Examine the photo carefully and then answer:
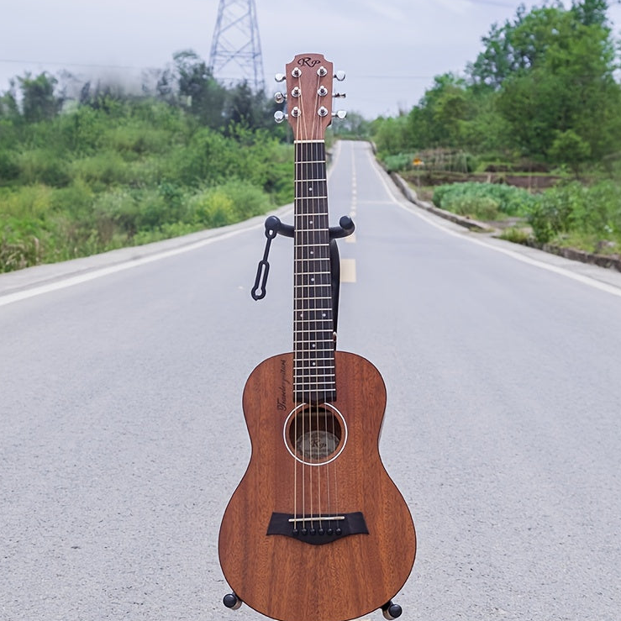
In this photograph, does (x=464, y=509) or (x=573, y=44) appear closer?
(x=464, y=509)

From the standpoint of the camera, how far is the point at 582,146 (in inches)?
2486

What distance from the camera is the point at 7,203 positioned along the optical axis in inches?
1327

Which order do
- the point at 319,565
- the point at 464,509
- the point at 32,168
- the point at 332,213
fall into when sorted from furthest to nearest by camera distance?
the point at 32,168, the point at 332,213, the point at 464,509, the point at 319,565

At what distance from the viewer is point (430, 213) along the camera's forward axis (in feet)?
120

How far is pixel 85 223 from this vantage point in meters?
34.1

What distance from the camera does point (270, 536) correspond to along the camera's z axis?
2363 mm

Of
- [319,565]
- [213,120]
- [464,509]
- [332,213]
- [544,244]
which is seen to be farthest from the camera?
[213,120]

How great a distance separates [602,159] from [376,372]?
61731mm

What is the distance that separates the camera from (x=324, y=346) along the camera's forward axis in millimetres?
2461

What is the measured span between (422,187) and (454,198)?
2080 centimetres

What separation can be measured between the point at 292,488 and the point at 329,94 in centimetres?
109

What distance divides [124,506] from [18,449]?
999mm

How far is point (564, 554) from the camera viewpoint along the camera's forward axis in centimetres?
332

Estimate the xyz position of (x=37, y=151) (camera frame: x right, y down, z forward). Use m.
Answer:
(-18.24, -10.61, 60.24)

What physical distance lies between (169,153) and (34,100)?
1952 centimetres

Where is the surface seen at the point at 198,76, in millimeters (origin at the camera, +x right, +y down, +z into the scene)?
(-9650, -20173, 77814)

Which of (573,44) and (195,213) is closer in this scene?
(195,213)

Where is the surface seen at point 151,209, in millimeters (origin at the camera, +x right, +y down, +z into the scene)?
(-6851, -4351, 38914)

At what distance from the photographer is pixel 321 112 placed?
248 centimetres

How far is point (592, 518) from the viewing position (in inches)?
145

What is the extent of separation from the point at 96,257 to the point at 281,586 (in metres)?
12.6

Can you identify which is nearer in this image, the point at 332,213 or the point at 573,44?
the point at 332,213
